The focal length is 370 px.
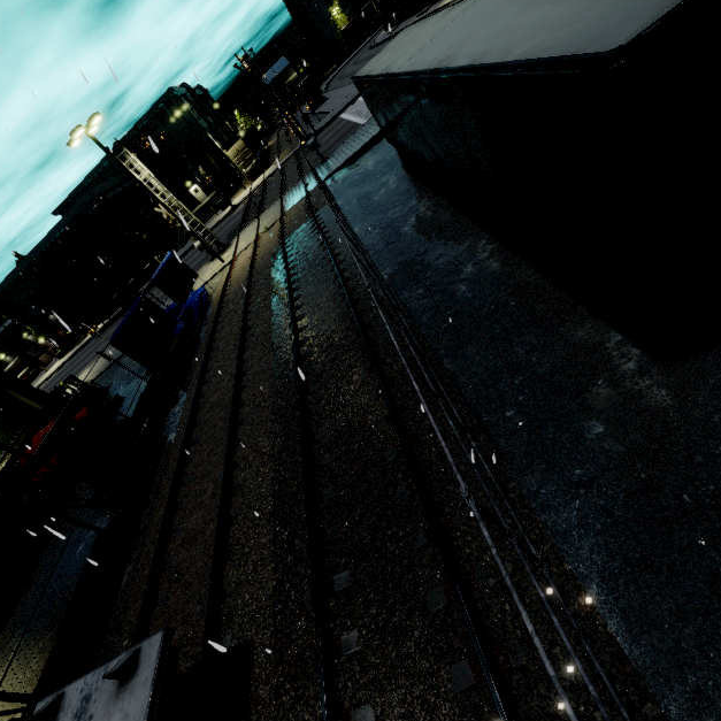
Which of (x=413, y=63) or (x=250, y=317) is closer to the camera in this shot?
(x=413, y=63)

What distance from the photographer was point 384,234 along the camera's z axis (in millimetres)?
12801

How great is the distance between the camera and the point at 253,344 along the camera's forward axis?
13.3 metres

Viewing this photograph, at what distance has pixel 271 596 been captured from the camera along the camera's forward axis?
6242 mm

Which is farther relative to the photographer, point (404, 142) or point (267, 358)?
point (404, 142)

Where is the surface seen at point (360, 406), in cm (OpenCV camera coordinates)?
(-1, 96, 772)

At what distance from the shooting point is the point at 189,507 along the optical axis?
30.3 ft

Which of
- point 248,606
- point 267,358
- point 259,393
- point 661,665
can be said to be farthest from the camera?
point 267,358

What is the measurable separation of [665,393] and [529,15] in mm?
5411

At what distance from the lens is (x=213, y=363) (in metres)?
14.5

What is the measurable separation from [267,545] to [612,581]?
555cm

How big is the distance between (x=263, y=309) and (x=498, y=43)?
11.8 m

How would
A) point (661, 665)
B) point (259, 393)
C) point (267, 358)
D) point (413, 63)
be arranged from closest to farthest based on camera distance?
point (661, 665), point (413, 63), point (259, 393), point (267, 358)

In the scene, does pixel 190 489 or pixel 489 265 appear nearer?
pixel 489 265

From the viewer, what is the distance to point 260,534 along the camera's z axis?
286 inches

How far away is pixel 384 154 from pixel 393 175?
4038 mm

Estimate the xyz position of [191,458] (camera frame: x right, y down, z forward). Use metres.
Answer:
(-4.93, 2.83, 10.68)

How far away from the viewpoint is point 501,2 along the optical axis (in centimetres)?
653

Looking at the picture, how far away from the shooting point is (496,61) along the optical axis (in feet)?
15.1

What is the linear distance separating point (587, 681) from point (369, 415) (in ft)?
16.5

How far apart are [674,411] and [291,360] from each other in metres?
8.56

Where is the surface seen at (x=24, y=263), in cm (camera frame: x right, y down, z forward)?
(-4077, -1173, 4460)

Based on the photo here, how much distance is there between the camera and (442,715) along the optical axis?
12.8 feet
